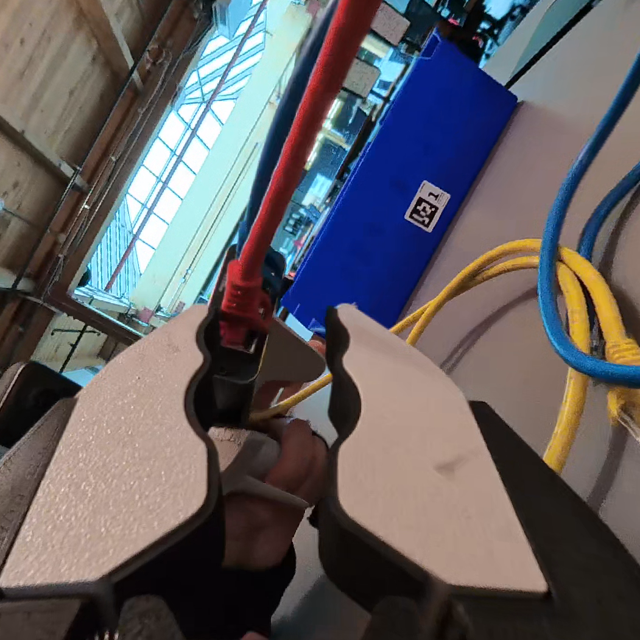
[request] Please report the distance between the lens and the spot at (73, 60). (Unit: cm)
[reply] 431.0 cm
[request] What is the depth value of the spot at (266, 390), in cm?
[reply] 25.8 cm
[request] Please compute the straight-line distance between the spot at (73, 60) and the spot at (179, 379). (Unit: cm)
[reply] 530.0 cm
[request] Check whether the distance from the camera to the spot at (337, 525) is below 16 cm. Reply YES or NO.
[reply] YES
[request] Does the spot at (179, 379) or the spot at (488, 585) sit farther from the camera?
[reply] the spot at (179, 379)
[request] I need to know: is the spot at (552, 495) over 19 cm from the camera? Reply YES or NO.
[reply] NO
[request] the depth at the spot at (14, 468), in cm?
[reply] 7.3 cm
